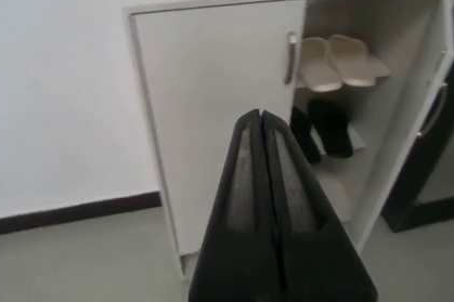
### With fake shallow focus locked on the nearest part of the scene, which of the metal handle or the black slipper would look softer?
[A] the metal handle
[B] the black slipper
B

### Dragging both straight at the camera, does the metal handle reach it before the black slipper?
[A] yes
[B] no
A

